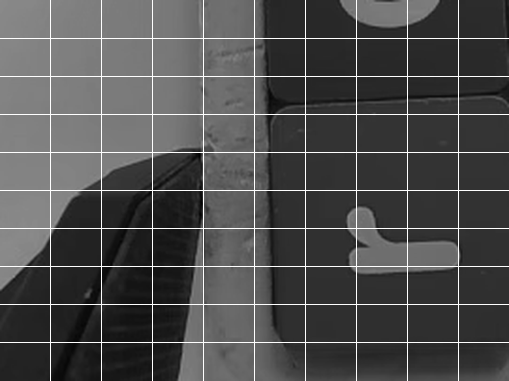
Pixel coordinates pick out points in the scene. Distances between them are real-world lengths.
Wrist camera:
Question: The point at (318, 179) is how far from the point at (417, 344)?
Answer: 2.5 cm.

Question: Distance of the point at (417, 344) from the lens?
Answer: 9.4 cm.

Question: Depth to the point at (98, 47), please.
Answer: 13.3 cm.

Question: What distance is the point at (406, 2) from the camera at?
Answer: 9.7 cm.

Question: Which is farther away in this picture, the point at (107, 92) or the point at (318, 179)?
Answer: The point at (107, 92).

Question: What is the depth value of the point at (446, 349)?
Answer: 9.9 cm.

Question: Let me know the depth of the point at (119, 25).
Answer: 13.2 cm.

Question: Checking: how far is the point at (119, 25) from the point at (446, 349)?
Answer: 7.8 cm.

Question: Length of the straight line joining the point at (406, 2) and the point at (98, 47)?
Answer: 6.0 cm.

